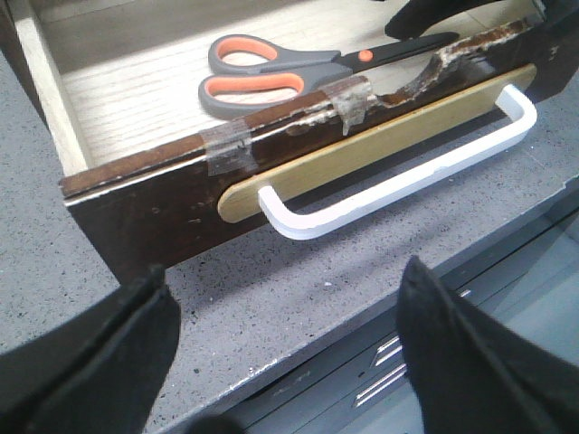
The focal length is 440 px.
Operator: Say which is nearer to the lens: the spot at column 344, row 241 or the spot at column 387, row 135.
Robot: The spot at column 387, row 135 is closest.
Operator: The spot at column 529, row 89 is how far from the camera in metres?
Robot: Estimated at 0.274 m.
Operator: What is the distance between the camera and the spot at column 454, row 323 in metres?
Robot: Estimated at 0.087 m.
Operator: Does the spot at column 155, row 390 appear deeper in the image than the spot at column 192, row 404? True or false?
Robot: False
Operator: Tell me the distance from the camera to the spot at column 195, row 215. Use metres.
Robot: Looks like 0.204 m.
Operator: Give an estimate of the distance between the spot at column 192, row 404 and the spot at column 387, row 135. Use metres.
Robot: I get 0.217 m.
